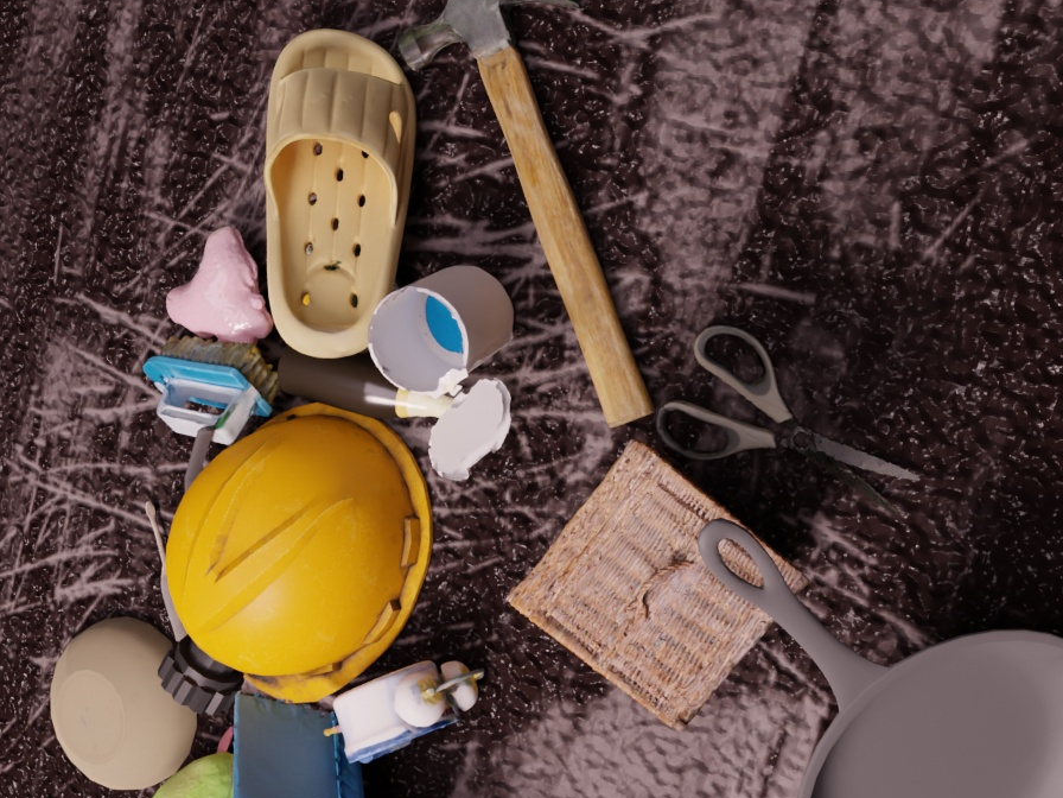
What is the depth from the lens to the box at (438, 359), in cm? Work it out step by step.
Edge pixels: (452, 265), (452, 480)
Physical span parallel to the image plane ≈ 14.7 cm
Apparent span = 480 - 265 = 215 px
Focal length ≈ 1090 px
Depth = focal length × physical span / apparent span = 1090 × 14.7 / 215 = 74.5 cm
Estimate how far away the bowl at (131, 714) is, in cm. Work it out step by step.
Edge pixels: (123, 617), (123, 790)
Physical span parallel to the image plane ≈ 15.2 cm
Apparent span = 790 - 617 = 173 px
Depth = focal length × physical span / apparent span = 1090 × 15.2 / 173 = 95.8 cm
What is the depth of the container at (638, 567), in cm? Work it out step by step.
Edge pixels: (567, 521), (742, 659)
Physical span parallel to the image plane ≈ 13.2 cm
Apparent span = √((742 - 567)² + (659 - 521)²) = 223 px
Depth = focal length × physical span / apparent span = 1090 × 13.2 / 223 = 64.5 cm
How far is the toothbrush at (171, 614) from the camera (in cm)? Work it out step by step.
Edge pixels: (154, 506), (174, 698)
Physical span parallel to the image plane ≈ 16.7 cm
Apparent span = √((174 - 154)² + (698 - 506)²) = 193 px
Depth = focal length × physical span / apparent span = 1090 × 16.7 / 193 = 94.3 cm
